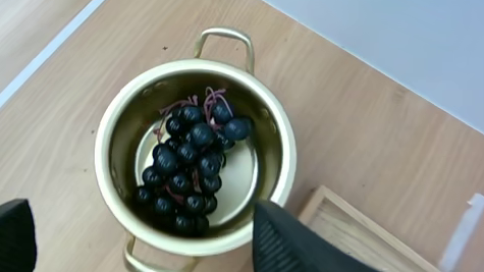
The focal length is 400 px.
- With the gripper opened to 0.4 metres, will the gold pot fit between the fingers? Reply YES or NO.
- YES
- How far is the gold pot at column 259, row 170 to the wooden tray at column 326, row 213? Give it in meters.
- 0.07 metres
